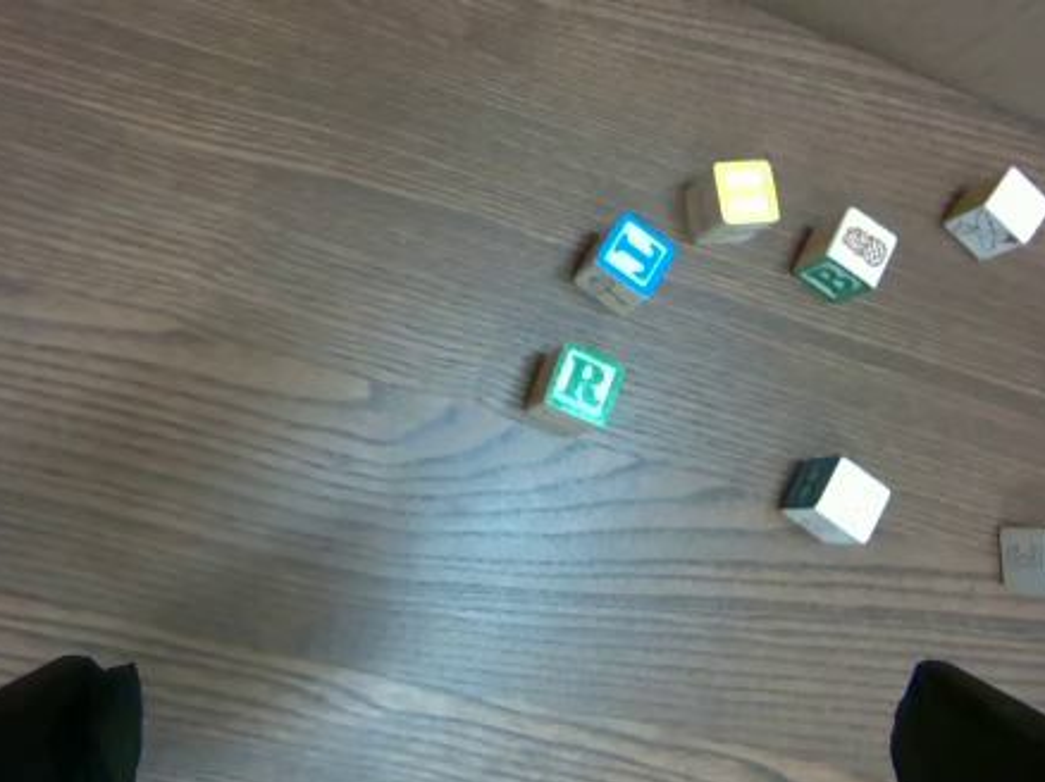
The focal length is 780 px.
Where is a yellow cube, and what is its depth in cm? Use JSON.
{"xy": [733, 194], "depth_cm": 36.0}
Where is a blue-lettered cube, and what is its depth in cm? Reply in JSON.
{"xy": [621, 272], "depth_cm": 34.3}
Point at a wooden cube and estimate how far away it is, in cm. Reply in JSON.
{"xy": [1003, 206], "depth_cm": 39.5}
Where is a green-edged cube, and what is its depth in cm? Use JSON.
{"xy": [580, 377], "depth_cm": 33.4}
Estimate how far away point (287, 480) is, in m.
0.333
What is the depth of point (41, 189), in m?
0.326
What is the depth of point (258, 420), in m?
0.333
